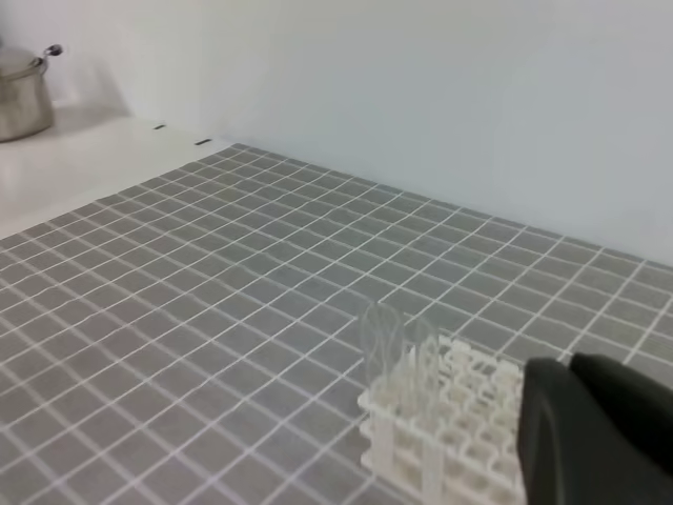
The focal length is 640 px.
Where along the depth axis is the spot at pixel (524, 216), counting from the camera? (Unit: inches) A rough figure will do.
32 inches

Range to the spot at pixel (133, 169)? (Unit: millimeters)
1064 millimeters

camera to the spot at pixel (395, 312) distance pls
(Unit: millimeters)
661 millimeters

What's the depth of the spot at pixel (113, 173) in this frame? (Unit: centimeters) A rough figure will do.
105 centimeters

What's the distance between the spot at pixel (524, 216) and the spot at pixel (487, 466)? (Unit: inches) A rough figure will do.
19 inches

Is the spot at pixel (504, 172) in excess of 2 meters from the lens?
no

